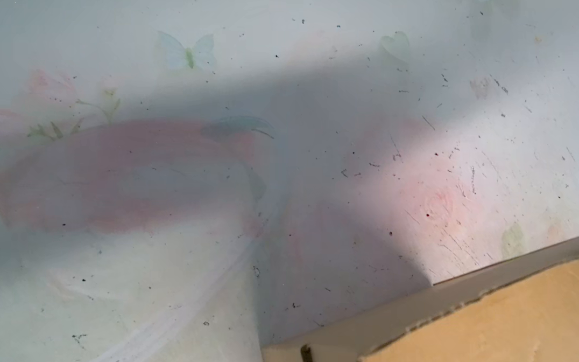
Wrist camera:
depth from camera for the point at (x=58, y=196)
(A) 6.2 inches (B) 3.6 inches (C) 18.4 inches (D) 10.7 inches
(D) 10.7 inches
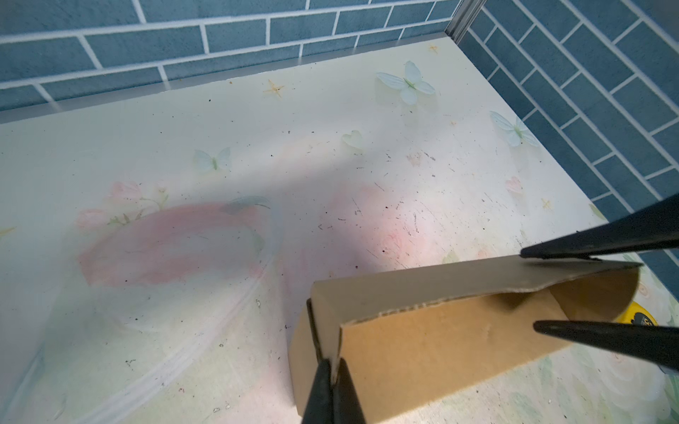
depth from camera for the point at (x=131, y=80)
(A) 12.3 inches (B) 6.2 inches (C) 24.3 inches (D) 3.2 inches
(A) 12.3 inches
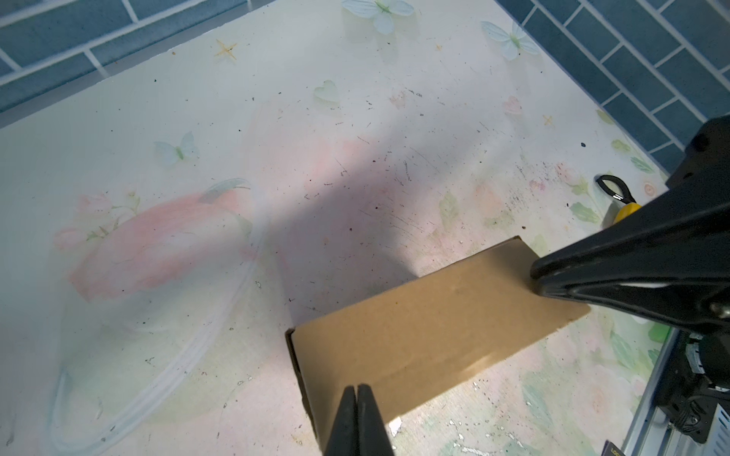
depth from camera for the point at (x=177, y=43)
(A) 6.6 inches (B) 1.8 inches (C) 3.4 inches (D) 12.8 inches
(D) 12.8 inches
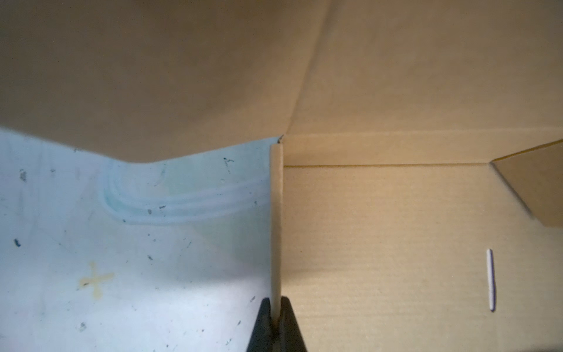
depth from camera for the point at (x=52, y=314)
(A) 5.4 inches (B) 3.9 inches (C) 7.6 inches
(A) 5.4 inches
